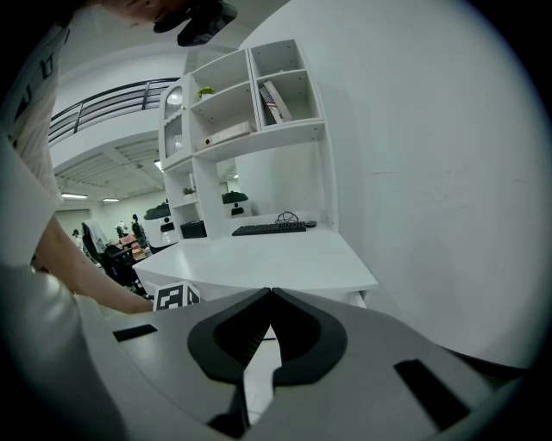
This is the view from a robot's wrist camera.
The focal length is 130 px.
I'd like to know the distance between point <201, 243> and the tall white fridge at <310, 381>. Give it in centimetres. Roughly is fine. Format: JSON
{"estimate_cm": null}

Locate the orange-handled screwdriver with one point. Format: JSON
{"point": null}

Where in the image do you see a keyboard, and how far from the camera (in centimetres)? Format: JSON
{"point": [268, 227], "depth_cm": 74}

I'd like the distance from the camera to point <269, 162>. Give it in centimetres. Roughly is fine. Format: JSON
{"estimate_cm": 118}

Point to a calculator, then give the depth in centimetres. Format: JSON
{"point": null, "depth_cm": null}

